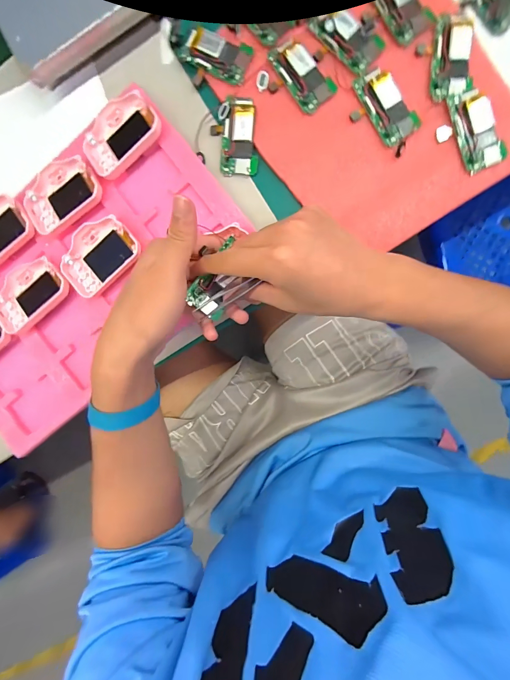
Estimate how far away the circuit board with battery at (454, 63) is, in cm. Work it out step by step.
Edges: (447, 14), (443, 101)
True span: about 8.0 cm
Span in the image = sqrt((447 - 443)^2 + (101 - 14)^2) = 87 px
Focal length: about 320 px
Distance = focal length * true span / span in the image = 320 * 8.0 / 87 = 29.4 cm
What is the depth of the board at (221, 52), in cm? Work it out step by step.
Edges: (186, 41), (248, 68)
True span: about 6.8 cm
Span in the image = sqrt((248 - 186)^2 + (68 - 41)^2) = 68 px
Distance = focal length * true span / span in the image = 320 * 6.8 / 68 = 32.0 cm
